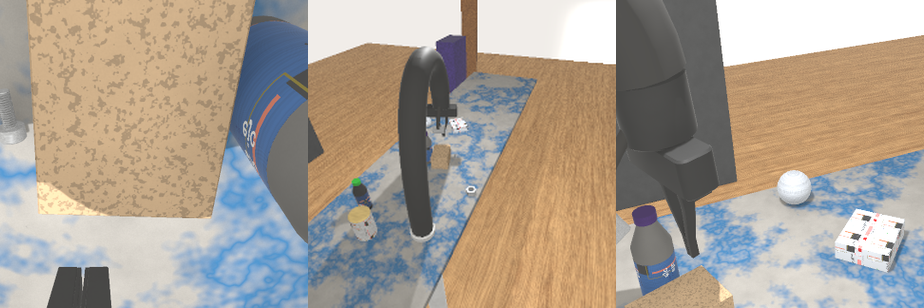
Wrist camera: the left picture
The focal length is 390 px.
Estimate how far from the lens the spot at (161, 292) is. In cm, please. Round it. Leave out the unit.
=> 29
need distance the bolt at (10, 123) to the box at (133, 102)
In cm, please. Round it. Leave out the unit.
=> 9
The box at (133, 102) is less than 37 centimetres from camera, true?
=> yes
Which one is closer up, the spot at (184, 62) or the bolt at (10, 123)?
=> spot at (184, 62)
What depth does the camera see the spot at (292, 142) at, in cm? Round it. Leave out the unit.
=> 12
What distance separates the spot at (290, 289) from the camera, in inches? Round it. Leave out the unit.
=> 12
